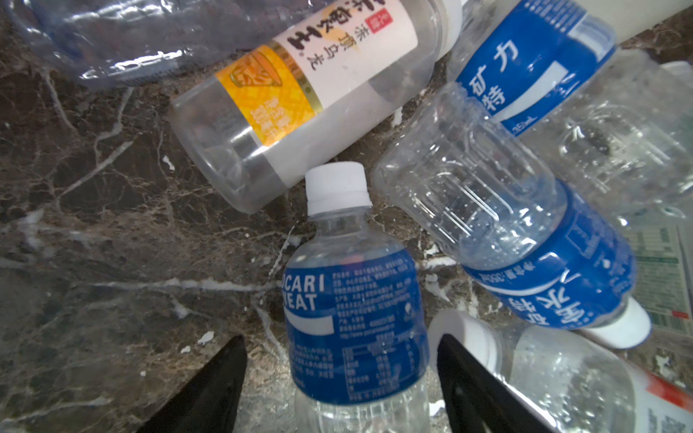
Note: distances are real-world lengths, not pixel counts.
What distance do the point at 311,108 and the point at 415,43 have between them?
0.06 m

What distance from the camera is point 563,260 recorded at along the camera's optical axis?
10.3 cm

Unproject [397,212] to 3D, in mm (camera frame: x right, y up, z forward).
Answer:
(38, -2, 159)

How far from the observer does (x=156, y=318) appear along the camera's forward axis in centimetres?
13.4

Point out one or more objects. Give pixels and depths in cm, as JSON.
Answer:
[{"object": "blue-labelled bottle", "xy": [356, 292], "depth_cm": 8.9}, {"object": "marble table", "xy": [93, 225], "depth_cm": 13.3}]

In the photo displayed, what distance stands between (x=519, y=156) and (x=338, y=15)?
0.319 ft

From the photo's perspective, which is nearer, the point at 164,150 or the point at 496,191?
the point at 496,191

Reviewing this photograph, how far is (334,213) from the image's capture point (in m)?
0.11

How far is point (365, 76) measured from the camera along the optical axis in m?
0.10

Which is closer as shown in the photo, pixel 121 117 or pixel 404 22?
pixel 404 22

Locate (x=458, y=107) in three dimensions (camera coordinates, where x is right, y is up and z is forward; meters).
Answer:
(0.051, 0.040, 0.103)

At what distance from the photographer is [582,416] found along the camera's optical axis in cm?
10.4

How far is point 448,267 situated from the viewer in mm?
161

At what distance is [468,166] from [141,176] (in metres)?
0.17

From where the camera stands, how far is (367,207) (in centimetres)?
11.3

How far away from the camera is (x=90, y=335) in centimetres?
12.9

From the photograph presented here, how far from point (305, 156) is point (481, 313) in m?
0.15

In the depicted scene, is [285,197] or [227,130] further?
[285,197]
